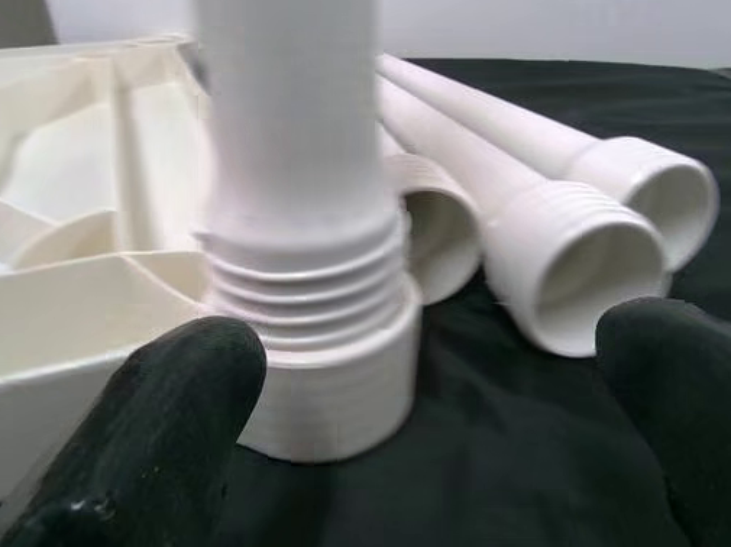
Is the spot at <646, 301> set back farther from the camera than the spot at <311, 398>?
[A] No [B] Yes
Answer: A
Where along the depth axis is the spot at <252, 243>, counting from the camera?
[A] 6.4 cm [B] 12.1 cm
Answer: B
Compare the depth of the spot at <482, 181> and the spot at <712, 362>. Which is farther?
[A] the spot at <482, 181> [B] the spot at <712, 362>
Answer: A
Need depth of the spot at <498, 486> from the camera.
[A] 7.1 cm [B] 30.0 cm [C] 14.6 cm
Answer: C
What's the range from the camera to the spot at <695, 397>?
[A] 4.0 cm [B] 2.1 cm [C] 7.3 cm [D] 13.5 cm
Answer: C
